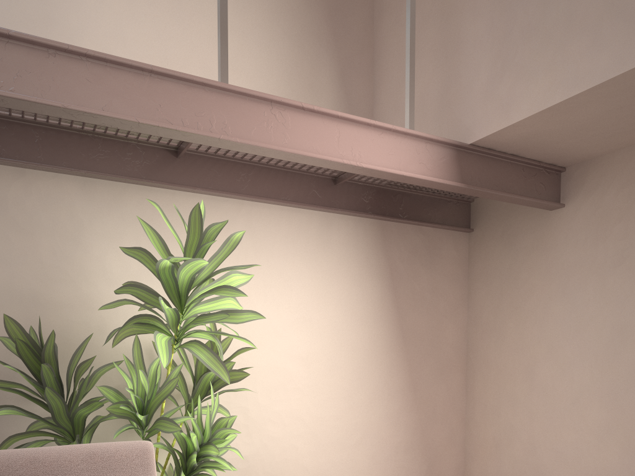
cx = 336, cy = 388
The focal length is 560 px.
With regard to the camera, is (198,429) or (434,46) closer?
(198,429)

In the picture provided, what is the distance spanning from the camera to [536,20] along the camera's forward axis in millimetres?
2308

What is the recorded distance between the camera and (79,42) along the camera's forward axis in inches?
101

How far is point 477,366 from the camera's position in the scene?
3.61 m

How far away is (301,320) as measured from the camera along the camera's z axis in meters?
3.09

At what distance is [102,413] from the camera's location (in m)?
2.61

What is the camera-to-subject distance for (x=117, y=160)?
8.43ft

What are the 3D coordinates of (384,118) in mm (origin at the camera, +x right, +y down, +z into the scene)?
(277, -1566, 3264)

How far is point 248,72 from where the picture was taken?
2967 mm

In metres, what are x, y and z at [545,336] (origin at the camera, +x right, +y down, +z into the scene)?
(1.17, -0.29, 3.14)

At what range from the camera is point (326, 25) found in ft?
10.4

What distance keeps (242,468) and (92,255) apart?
1263 mm

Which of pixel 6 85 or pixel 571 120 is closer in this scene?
pixel 6 85

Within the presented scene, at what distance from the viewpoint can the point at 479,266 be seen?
357 centimetres

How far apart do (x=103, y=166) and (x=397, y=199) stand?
1632 millimetres

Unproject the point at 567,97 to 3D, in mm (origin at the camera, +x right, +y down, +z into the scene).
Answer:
(901, -1132, 2190)

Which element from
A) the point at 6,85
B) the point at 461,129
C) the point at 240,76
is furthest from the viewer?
the point at 240,76

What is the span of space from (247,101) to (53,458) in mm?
1473

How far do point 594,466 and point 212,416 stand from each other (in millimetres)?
1953

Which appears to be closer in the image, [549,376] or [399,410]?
[549,376]

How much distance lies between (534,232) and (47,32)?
8.55 feet

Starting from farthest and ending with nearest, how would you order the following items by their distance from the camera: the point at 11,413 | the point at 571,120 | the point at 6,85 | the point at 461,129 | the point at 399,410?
the point at 399,410, the point at 461,129, the point at 571,120, the point at 11,413, the point at 6,85

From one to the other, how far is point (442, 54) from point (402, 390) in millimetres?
1806
